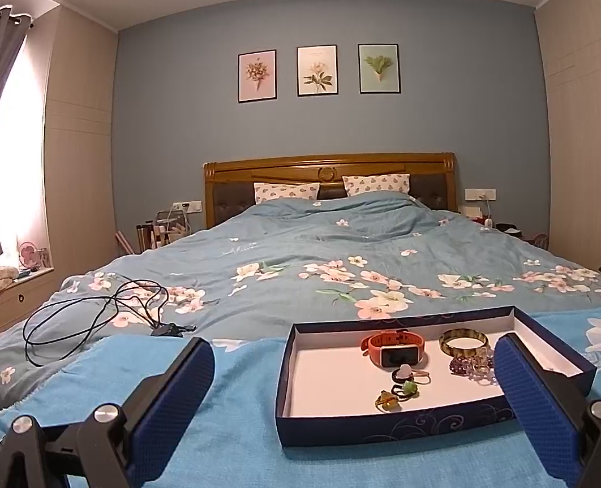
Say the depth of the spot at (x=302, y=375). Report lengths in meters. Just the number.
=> 0.361
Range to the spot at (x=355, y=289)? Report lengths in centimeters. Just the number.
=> 74.2
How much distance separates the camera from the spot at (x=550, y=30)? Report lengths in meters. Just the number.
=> 1.799
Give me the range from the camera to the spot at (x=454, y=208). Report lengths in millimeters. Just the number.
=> 2281
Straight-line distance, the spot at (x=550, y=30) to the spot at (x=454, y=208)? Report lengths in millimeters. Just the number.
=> 1716
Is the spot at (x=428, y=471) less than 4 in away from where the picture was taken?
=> No
